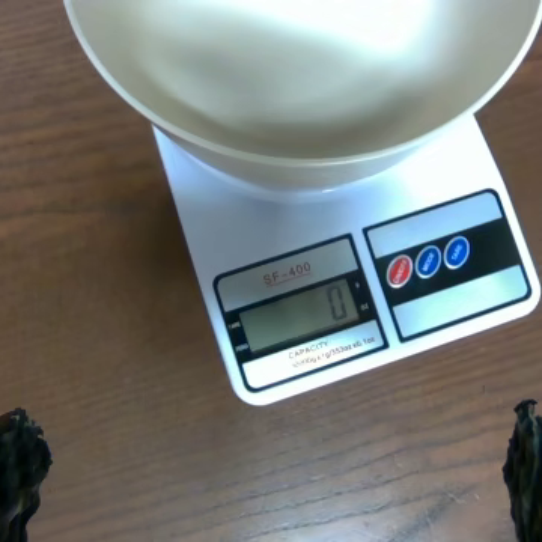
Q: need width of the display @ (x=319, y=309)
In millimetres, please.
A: 19 millimeters
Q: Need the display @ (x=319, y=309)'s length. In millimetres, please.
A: 51 millimeters
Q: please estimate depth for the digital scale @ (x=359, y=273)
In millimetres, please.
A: 225 millimeters
